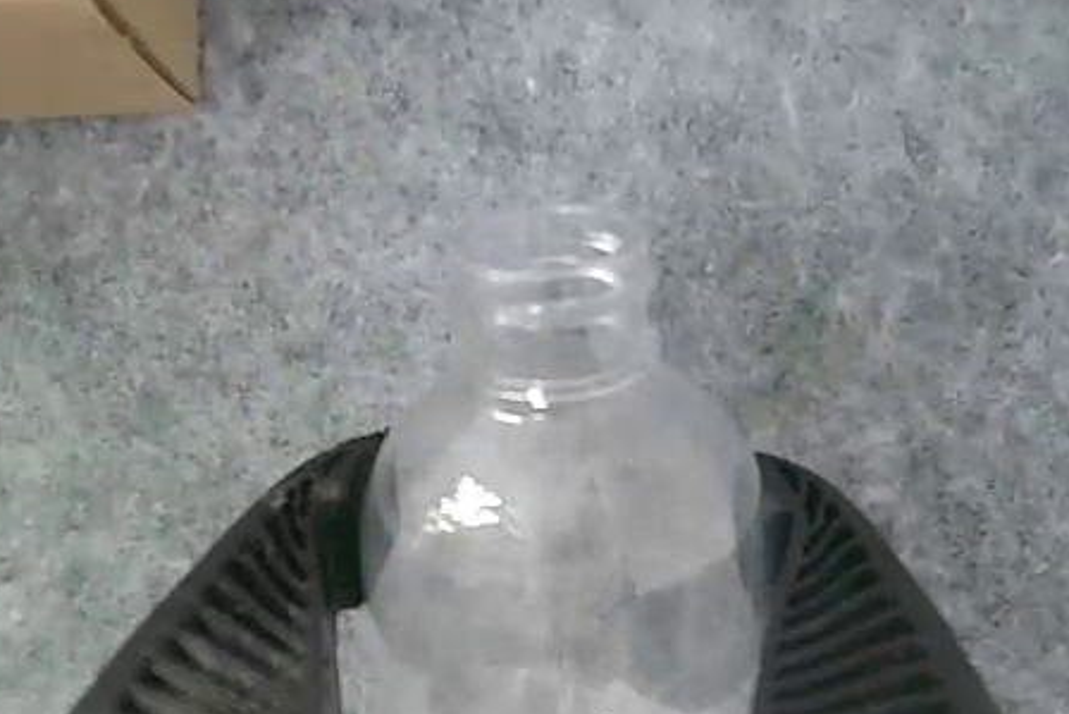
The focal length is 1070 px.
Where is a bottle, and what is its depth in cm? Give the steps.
Position in the image: (566, 581)
Opposite edges: (363, 543), (762, 543)
Size in the image = 762 - 363 = 399 px
Actual size ≈ 4.6 cm
Distance from the camera = focal length × actual size / size in the image = 1070 × 4.6 / 399 = 12.3 cm
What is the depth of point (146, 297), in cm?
18.4
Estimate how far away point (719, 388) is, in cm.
19.3
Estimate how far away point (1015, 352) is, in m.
0.199
